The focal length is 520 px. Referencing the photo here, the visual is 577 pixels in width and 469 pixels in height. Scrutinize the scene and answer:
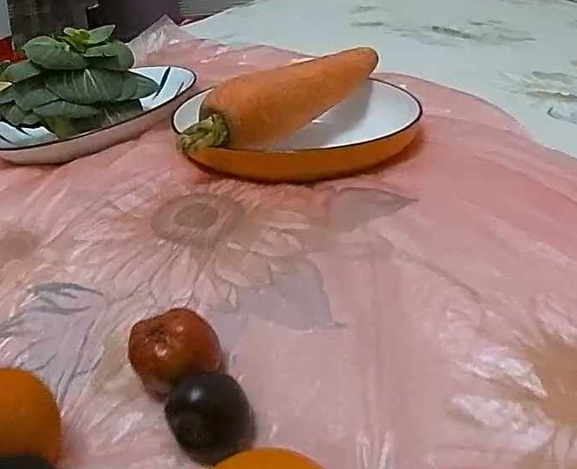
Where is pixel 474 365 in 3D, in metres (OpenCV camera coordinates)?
(0.067, 0.045, 0.175)

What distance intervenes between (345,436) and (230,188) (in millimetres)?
178

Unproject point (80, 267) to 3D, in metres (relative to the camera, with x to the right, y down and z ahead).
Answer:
(-0.102, 0.013, 0.244)

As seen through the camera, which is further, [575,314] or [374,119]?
[374,119]

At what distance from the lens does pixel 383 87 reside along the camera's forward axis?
39.9cm

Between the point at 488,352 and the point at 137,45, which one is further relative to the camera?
the point at 137,45

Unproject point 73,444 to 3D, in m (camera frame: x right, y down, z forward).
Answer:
(-0.075, 0.069, 0.158)

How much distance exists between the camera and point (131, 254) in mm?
248

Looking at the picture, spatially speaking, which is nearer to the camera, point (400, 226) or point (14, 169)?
point (400, 226)

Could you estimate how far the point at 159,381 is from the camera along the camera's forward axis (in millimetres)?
168

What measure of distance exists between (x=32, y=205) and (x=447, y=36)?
53.8 centimetres

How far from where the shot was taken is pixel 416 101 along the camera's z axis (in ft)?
1.20

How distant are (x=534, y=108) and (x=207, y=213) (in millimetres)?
291

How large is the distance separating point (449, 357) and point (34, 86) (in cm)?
34.4

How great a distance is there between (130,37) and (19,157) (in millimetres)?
1788

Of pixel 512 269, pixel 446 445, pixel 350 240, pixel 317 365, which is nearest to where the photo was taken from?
pixel 446 445

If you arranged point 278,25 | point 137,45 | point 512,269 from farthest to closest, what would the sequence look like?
point 278,25 → point 137,45 → point 512,269

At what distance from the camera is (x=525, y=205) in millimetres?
263

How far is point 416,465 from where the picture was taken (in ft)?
0.47

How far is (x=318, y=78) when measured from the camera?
1.163 feet

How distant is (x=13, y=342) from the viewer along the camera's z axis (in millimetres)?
203

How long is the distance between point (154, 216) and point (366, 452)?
6.95 inches

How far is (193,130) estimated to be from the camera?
0.981 ft
